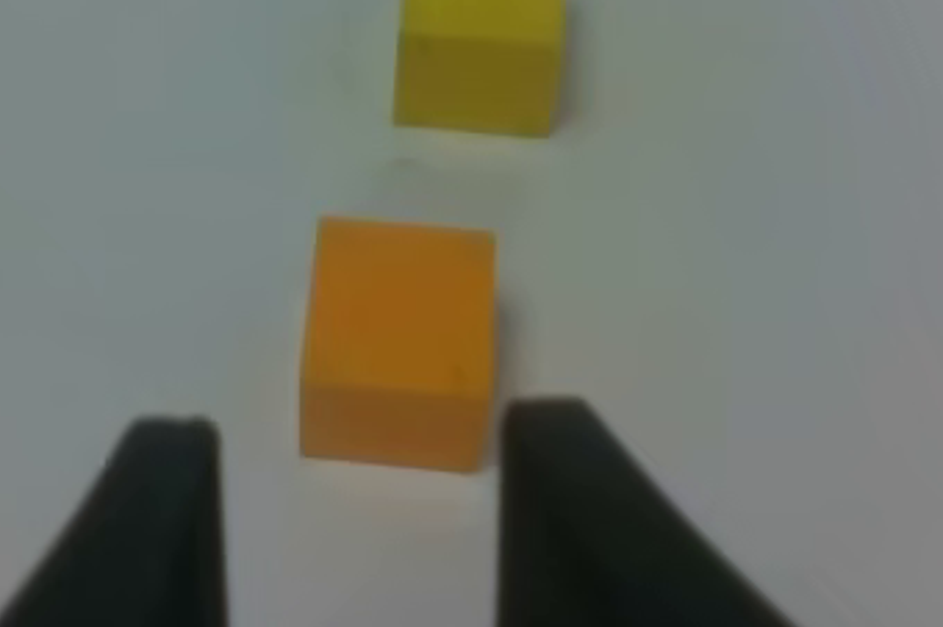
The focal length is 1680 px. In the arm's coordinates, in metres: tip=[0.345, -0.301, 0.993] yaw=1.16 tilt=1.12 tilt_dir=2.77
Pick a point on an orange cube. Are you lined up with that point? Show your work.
Orange cube: at (398, 339)
Spot straight below the gripper: below the picture
Offset right in the picture ≈ 0.013 m
Offset up in the picture ≈ 0.139 m
Picture right, in the arm's axes = (cos(yaw), sin(yaw)) = (cos(1.16), sin(1.16)) = (0.399, 0.917)
Picture up, in the arm's axes = (-sin(yaw), cos(yaw)) = (-0.917, 0.399)
Move = offset right * picture right + offset up * picture up = 0.013 * (0.399, 0.917) + 0.139 * (-0.917, 0.399) = (-0.122, 0.067) m
Target = tip + move = (0.345, -0.301) + (-0.122, 0.067) = (0.223, -0.234) m
Length of the move = sqrt((-0.122)^2 + 0.067^2) = 0.139 m
Lined up (within 0.02 m)? 0.139 >= 0.02, so no
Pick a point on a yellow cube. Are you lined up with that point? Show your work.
Yellow cube: at (483, 23)
Spot straight below the gripper: below the picture
Offset right in the picture ≈ 0.039 m
Offset up in the picture ≈ 0.223 m
Picture right, in the arm's axes = (cos(yaw), sin(yaw)) = (cos(1.16), sin(1.16)) = (0.399, 0.917)
Picture up, in the arm's axes = (-sin(yaw), cos(yaw)) = (-0.917, 0.399)
Move = offset right * picture right + offset up * picture up = 0.039 * (0.399, 0.917) + 0.223 * (-0.917, 0.399) = (-0.189, 0.125) m
Target = tip + move = (0.345, -0.301) + (-0.189, 0.125) = (0.156, -0.176) m
Length of the move = sqrt((-0.189)^2 + 0.125^2) = 0.227 m
Lined up (within 0.02 m)? 0.227 >= 0.02, so no
